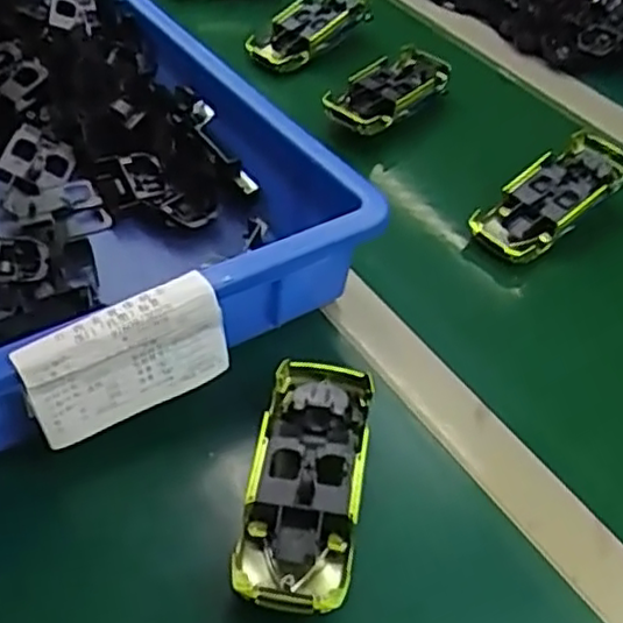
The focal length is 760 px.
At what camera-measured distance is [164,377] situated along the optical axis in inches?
15.47

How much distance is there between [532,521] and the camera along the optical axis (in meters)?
0.40

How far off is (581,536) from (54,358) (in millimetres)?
275

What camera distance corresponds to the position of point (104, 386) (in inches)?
14.70

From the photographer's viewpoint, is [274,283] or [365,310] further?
[365,310]

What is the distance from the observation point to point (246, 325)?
449 mm

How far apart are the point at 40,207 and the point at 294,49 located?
334 mm

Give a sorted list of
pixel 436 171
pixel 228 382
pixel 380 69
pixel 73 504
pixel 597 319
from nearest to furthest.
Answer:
pixel 73 504 → pixel 228 382 → pixel 597 319 → pixel 380 69 → pixel 436 171

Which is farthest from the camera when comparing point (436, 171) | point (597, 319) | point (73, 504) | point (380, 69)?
point (436, 171)

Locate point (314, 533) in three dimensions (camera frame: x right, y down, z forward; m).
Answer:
(0.002, 0.103, 0.352)

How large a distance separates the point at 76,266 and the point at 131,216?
5.8cm

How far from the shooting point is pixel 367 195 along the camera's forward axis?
17.52 inches

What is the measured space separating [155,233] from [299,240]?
136 millimetres

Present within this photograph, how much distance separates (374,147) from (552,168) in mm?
156

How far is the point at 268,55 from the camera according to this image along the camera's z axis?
72.9 centimetres

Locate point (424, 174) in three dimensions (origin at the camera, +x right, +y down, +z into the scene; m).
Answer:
(0.110, -0.134, 0.748)

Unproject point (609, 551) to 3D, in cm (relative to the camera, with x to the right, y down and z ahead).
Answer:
(14.9, 12.0, 38.2)

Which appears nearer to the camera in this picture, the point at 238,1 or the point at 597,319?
the point at 597,319

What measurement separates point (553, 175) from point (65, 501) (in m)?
0.42

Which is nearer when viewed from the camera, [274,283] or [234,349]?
[274,283]

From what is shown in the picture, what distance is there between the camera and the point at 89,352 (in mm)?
357

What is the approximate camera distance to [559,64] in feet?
2.48

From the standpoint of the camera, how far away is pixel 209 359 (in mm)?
402
